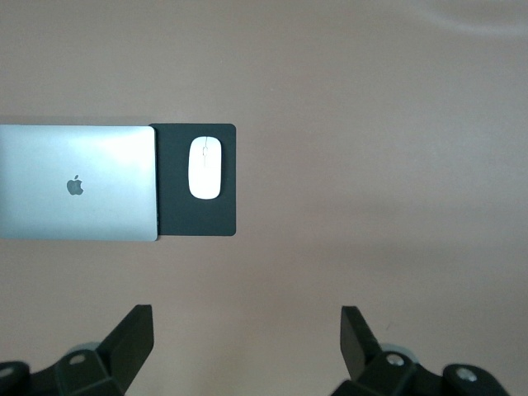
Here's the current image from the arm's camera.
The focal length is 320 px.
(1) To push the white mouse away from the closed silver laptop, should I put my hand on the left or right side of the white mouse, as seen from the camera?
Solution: Left.
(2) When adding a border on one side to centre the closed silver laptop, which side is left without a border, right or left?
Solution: Right.
